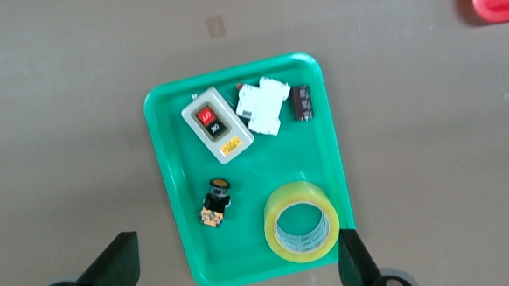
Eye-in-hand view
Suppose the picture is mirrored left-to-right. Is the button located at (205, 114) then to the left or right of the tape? right
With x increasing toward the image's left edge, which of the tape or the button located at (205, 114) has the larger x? the button
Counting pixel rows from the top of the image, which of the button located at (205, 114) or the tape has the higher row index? the tape
